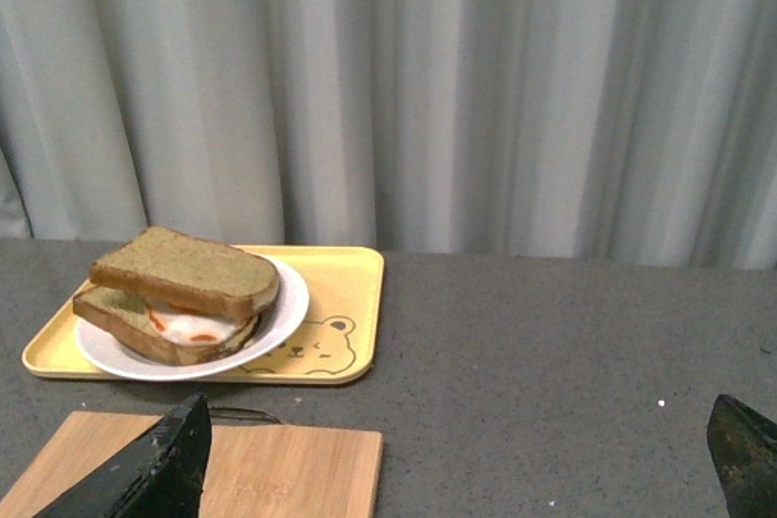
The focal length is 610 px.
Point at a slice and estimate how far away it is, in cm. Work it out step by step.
Location: (201, 274)
Edge pixels: (113, 251), (277, 294)
Size in pixels = sqrt((277 - 113)^2 + (294 - 251)^2) = 170 px
Real size ≈ 14.7 cm
Distance from the camera = focal length * real size / size in pixels = 610 * 14.7 / 170 = 52.7 cm
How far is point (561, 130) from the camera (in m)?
0.649
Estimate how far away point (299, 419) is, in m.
0.478
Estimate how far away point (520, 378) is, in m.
0.517
